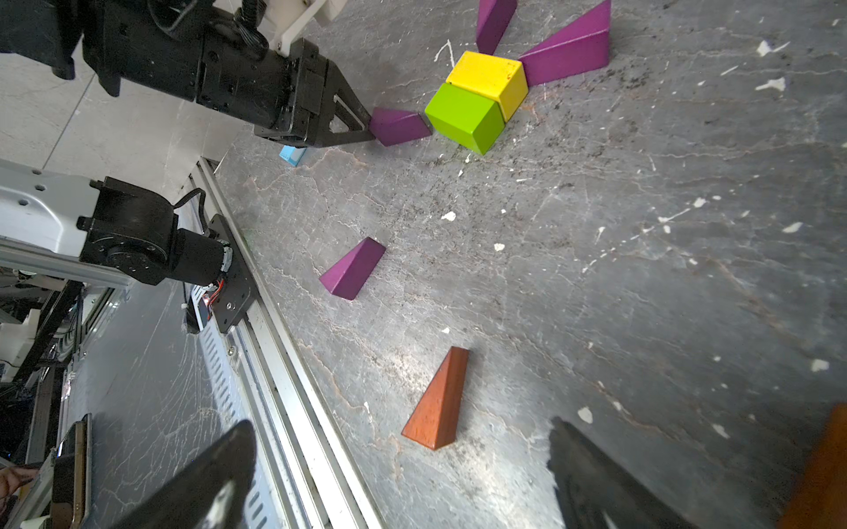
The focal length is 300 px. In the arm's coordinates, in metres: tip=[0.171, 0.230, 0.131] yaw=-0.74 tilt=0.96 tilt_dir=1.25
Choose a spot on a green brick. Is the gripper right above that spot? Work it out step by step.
Green brick: at (466, 116)
Where the gripper would land: (503, 414)
Gap right in the image ~ 0.002 m
Gap up in the image ~ 0.205 m
Image right, in the arm's axes = (cos(yaw), sin(yaw)) = (cos(-0.74), sin(-0.74)) = (0.738, -0.674)
Image up, in the arm's axes = (-sin(yaw), cos(yaw)) = (0.674, 0.738)
Move = gap right * image right + gap up * image up = 0.002 * (0.738, -0.674) + 0.205 * (0.674, 0.738) = (0.140, 0.150) m
New position = tip + move = (0.171, 0.230) + (0.140, 0.150) = (0.311, 0.380) m
Distance to move = sqrt(0.140**2 + 0.150**2) = 0.205 m
Lined up (within 0.02 m)? 0.205 >= 0.02, so no
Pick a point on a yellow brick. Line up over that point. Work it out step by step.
Yellow brick: at (489, 76)
Where the gripper would land: (503, 414)
Gap right in the image ~ 0.025 m (measured in the arm's xy plane; from this camera angle, the point appears left of the landing spot)
Gap up in the image ~ 0.231 m
Image right, in the arm's axes = (cos(yaw), sin(yaw)) = (cos(-0.74), sin(-0.74)) = (0.738, -0.674)
Image up, in the arm's axes = (-sin(yaw), cos(yaw)) = (0.674, 0.738)
Move = gap right * image right + gap up * image up = 0.025 * (0.738, -0.674) + 0.231 * (0.674, 0.738) = (0.174, 0.154) m
New position = tip + move = (0.171, 0.230) + (0.174, 0.154) = (0.345, 0.384) m
Distance to move = sqrt(0.174**2 + 0.154**2) = 0.232 m
Lined up before moving (within 0.02 m)? 0.232 >= 0.02, so no
